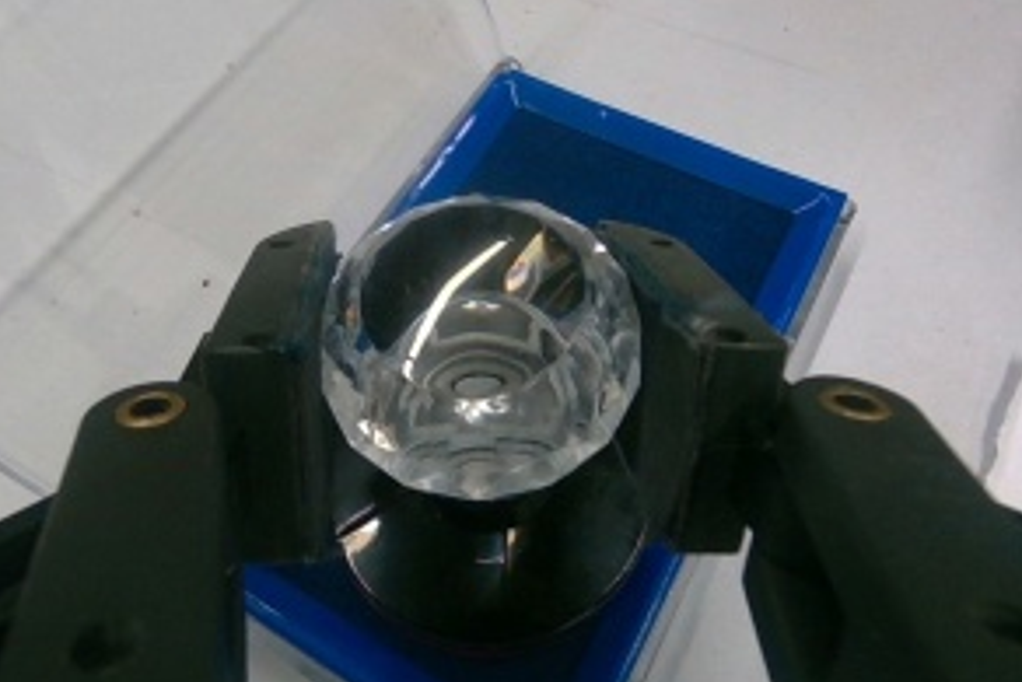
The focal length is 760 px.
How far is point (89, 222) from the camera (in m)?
0.19
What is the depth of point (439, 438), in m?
0.08
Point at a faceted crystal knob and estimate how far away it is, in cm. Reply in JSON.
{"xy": [481, 313], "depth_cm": 8.5}
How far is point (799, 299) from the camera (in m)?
0.15
